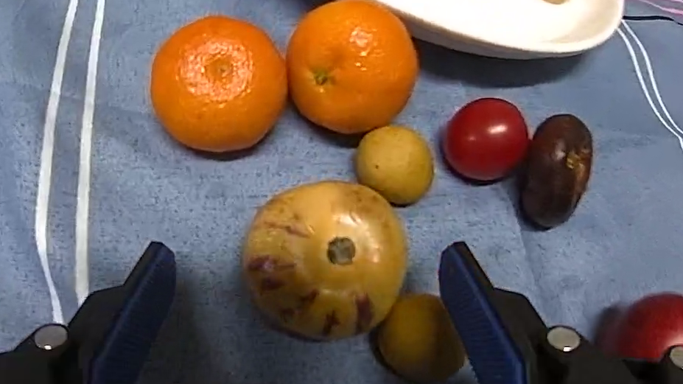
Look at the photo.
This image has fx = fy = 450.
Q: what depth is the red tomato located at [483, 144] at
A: 147 mm
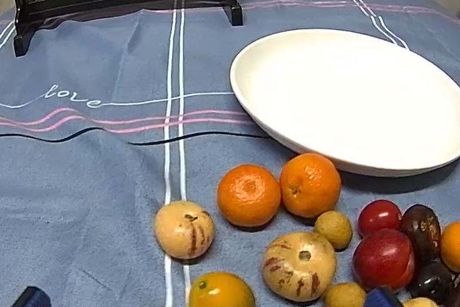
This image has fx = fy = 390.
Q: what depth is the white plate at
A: 383 mm
